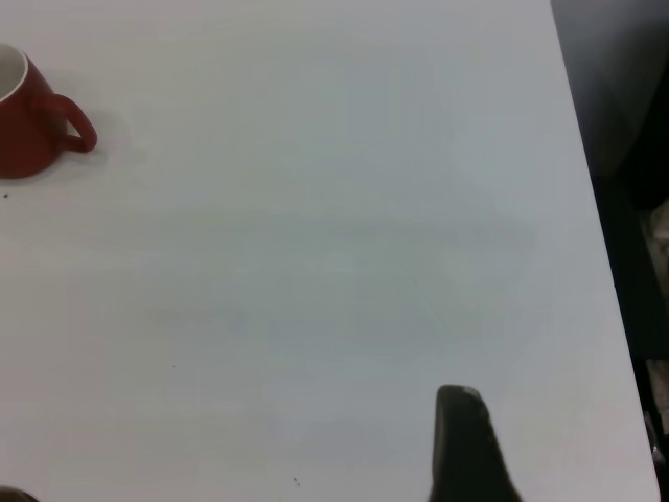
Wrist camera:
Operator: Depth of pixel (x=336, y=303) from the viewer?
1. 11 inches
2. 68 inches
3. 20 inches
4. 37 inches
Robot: 3
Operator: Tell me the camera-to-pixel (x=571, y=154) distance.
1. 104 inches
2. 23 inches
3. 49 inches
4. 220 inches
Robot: 2
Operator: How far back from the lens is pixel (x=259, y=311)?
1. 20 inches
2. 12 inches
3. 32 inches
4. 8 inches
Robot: 1
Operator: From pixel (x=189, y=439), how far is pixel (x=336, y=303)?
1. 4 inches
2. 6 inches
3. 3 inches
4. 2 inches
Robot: 2
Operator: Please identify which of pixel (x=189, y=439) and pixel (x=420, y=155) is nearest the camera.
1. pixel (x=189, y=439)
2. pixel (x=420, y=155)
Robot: 1
